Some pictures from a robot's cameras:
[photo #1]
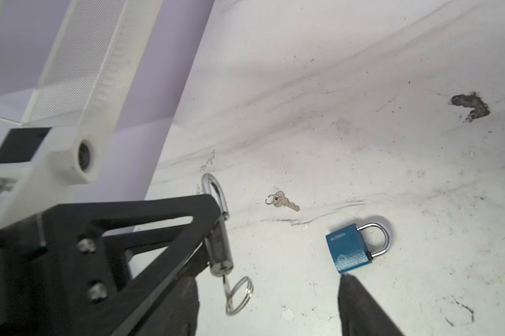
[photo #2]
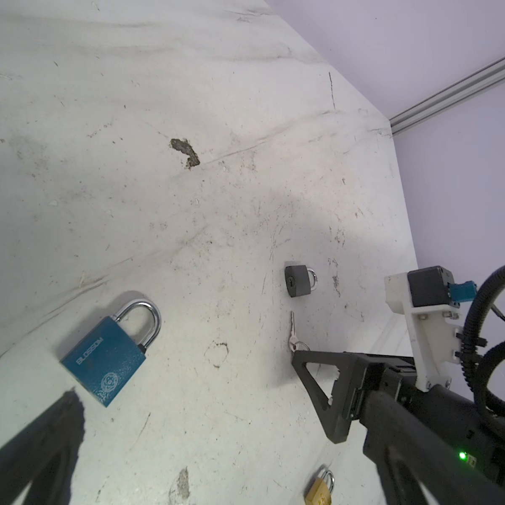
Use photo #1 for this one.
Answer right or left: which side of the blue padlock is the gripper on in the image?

Left.

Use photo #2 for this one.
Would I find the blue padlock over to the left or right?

Left.

